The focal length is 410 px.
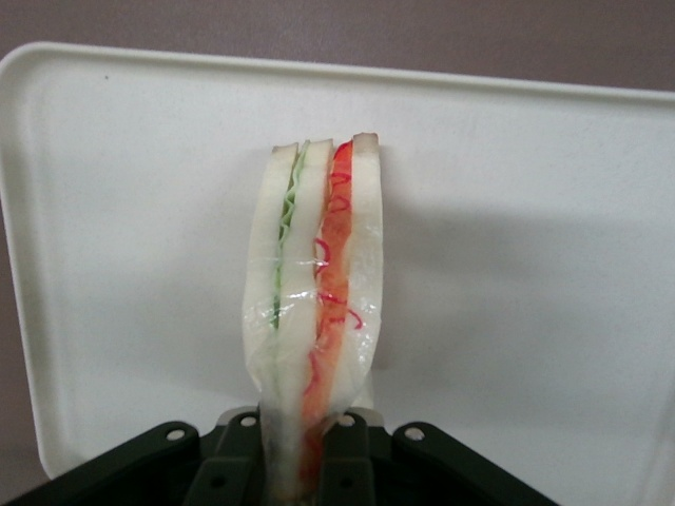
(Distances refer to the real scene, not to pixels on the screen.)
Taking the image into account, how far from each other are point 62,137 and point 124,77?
0.05 meters

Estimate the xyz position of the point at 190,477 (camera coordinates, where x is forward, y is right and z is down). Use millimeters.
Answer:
(105, -39, 57)

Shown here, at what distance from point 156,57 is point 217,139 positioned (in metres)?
0.04

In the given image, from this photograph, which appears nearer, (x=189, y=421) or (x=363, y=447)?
(x=363, y=447)

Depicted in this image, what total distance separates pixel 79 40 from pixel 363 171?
16.2 cm

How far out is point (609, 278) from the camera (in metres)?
0.21

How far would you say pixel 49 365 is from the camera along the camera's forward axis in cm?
24.5

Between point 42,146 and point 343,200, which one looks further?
point 42,146

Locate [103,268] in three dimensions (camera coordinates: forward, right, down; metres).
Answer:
(0.227, -0.132, 0.005)

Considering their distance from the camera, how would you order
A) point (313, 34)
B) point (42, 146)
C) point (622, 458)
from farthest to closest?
point (622, 458), point (42, 146), point (313, 34)

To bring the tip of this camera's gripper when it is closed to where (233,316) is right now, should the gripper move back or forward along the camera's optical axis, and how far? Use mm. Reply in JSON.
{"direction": "forward", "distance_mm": 66}

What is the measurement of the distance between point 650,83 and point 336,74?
0.14 meters

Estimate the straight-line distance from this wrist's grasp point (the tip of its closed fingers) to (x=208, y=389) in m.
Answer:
0.11

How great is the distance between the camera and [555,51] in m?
0.18

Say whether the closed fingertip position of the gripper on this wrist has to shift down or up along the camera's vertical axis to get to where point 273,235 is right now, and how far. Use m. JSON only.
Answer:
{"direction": "up", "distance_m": 0.060}

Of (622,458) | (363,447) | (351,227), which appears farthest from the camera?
(622,458)

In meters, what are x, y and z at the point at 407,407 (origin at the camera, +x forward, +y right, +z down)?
(0.239, 0.039, 0.087)

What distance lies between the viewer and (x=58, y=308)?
0.24 m

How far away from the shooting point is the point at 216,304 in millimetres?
228

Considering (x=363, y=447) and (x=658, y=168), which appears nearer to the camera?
(x=363, y=447)

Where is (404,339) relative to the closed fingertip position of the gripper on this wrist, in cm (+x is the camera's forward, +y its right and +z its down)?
(6.4, 4.8, -0.7)

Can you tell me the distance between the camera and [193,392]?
24.5 cm

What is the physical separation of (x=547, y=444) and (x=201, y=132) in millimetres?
260

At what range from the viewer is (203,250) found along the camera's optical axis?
0.22 metres

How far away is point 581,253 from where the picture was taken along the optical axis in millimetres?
208

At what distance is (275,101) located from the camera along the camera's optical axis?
19.8 centimetres
